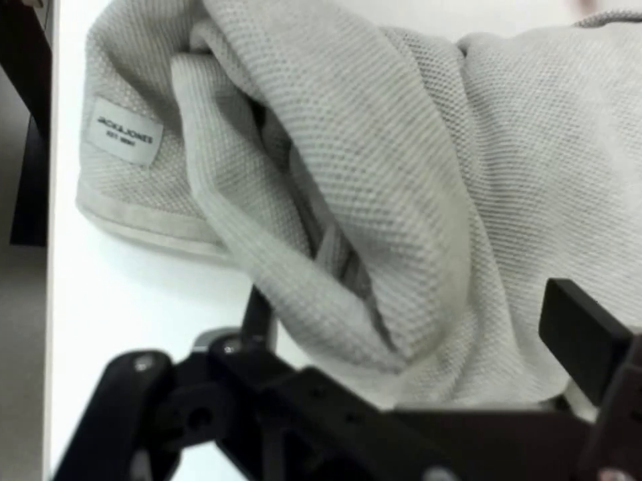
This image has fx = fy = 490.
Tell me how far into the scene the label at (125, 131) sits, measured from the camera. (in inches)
7.8
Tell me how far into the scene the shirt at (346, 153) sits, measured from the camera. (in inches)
5.3
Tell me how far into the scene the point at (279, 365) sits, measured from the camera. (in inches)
4.1
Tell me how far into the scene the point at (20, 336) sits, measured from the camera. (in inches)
37.7
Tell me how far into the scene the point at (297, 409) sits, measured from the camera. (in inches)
3.4
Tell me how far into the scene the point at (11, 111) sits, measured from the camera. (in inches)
40.4
